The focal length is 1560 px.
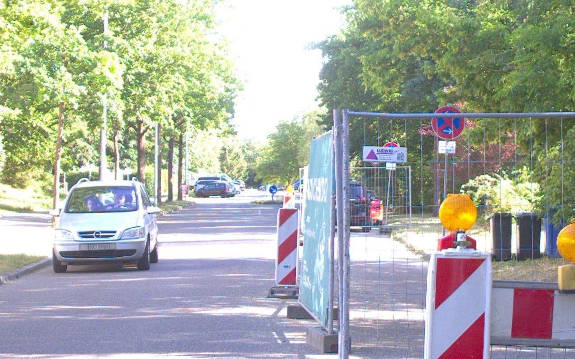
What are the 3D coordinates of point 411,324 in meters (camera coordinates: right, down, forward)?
(1.36, 1.58, 17.09)

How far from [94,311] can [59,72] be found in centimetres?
2624

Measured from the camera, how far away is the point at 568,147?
25585 millimetres

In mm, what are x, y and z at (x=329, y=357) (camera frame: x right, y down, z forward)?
(368, 1548, 13649)

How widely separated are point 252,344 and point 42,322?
355cm

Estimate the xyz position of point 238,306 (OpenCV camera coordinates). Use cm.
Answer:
(-59, 152, 1893)

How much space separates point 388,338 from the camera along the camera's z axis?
15.4 meters

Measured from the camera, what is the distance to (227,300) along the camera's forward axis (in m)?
19.7

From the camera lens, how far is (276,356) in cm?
1355

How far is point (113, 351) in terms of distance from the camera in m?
14.2

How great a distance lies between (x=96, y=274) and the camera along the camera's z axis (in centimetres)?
2635

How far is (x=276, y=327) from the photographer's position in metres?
16.4

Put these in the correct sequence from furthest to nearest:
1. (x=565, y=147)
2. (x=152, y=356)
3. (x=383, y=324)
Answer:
1. (x=565, y=147)
2. (x=383, y=324)
3. (x=152, y=356)

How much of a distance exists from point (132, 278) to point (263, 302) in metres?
5.81

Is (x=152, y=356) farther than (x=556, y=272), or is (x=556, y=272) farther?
(x=556, y=272)

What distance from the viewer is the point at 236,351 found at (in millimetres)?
13907

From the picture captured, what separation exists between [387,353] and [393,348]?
0.59 metres

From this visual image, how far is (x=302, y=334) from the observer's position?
15.5 m

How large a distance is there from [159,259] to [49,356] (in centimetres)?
1387

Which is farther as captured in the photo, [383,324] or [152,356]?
[383,324]

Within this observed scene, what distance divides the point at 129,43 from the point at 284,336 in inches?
1260

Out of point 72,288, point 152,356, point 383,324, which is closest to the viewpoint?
point 152,356

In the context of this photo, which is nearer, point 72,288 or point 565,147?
point 72,288
